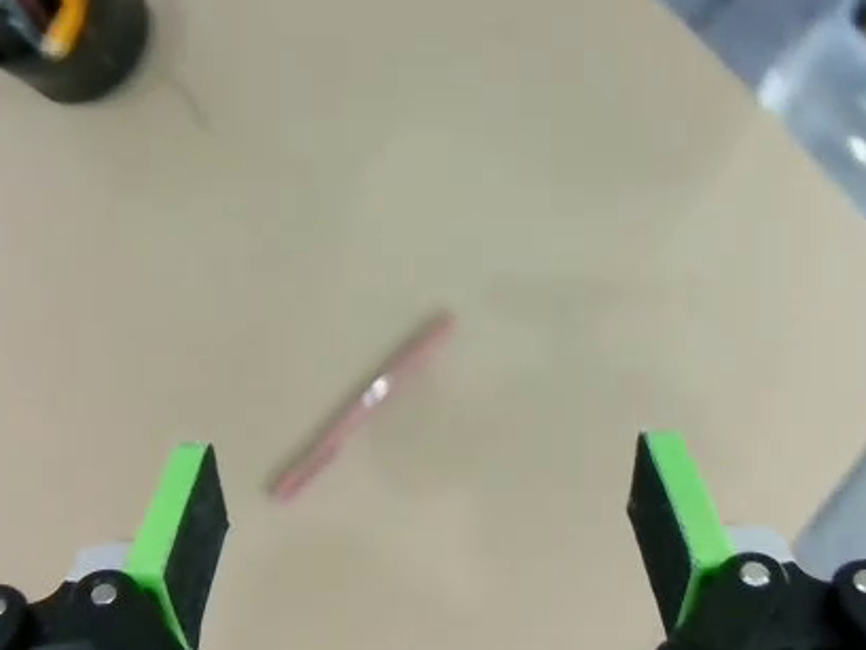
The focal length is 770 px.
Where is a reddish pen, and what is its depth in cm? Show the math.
Position in the image: (314, 458)
Endpoints: (274, 498), (450, 315)
Size in pixels = sqrt((450 - 274)^2 + (498 - 315)^2) = 254 px
Physical size: about 14.0 cm
Distance from the camera = focal length * physical size / size in pixels = 770 * 14.0 / 254 = 42.4 cm
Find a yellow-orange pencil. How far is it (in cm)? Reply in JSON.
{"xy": [68, 17], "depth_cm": 30.6}
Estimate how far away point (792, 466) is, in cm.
43.0
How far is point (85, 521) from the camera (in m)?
0.40
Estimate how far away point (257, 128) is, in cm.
40.9
